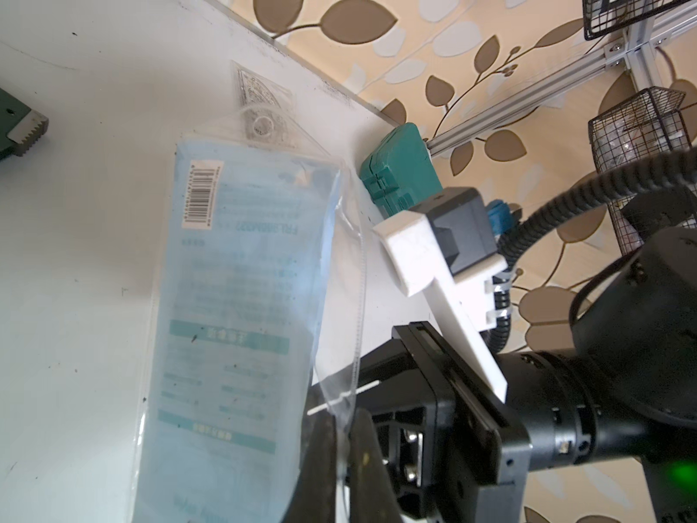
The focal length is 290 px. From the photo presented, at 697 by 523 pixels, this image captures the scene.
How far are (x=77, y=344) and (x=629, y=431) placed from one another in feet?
1.10

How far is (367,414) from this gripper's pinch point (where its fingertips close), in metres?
0.01

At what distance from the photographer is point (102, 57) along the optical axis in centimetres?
24.1

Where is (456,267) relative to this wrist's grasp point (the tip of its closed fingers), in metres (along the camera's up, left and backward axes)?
(0.047, -0.053, -0.046)

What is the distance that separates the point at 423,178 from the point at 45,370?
54.3cm

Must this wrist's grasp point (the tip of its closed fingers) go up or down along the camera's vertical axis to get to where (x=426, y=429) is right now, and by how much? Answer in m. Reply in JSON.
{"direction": "down", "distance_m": 0.030}

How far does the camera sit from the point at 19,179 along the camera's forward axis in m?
0.19

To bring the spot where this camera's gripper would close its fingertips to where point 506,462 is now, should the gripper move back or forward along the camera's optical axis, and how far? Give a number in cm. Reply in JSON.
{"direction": "forward", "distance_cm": 3.3}

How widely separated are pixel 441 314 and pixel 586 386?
88 millimetres

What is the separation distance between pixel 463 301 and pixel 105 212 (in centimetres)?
26.2

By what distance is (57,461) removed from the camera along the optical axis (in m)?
0.18

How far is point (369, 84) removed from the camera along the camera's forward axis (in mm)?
556

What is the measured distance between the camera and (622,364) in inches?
5.88

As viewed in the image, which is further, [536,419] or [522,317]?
[522,317]

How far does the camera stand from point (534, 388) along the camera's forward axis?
6.12 inches

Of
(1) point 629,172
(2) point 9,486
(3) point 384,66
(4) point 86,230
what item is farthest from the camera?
(3) point 384,66

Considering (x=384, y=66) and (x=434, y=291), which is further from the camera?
(x=384, y=66)

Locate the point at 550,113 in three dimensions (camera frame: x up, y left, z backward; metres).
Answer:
(0.312, -0.452, -0.661)

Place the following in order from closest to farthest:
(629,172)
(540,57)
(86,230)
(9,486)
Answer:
(629,172) → (9,486) → (86,230) → (540,57)

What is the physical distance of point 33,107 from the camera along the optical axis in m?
0.20

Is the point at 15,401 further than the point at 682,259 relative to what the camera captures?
Yes

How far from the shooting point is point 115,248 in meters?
0.22

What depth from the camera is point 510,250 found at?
0.14 metres

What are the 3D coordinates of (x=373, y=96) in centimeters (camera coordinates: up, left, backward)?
(31.3, -5.0, -59.0)

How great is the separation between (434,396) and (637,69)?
0.76m

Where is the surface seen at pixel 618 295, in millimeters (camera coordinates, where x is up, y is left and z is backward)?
(-16, -137, -150)

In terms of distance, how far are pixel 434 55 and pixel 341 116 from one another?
20.4 centimetres
